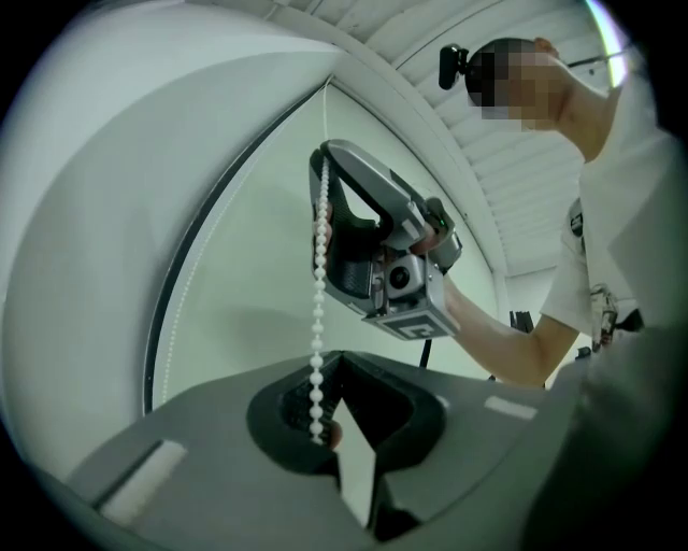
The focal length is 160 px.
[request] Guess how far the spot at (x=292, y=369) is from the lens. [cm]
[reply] 7.4 cm
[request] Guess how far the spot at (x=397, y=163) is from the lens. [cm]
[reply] 70.8 cm
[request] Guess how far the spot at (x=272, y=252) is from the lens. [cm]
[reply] 26.6 cm
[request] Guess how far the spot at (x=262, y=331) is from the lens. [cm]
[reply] 23.1 cm
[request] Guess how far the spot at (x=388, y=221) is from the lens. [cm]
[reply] 13.7 cm
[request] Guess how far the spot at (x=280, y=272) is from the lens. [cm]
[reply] 26.7 cm
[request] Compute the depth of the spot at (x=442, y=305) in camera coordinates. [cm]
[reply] 11.6 cm
